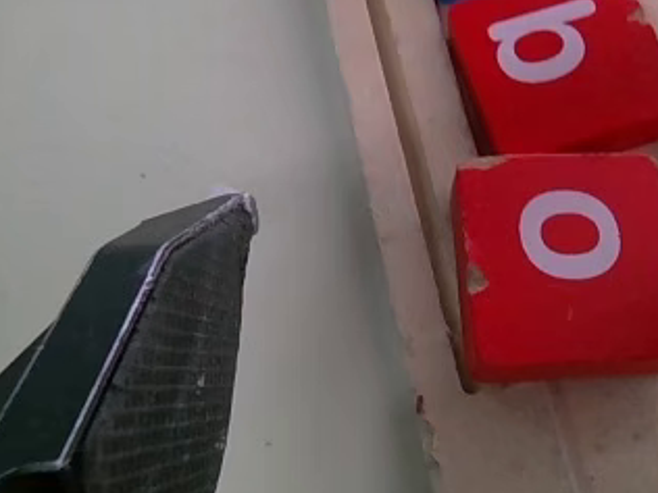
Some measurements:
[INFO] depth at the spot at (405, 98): 133 mm
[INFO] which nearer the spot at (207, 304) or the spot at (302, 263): the spot at (207, 304)
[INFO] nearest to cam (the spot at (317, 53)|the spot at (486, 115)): the spot at (486, 115)
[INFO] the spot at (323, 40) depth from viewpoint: 146 mm
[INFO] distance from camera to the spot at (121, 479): 67 mm
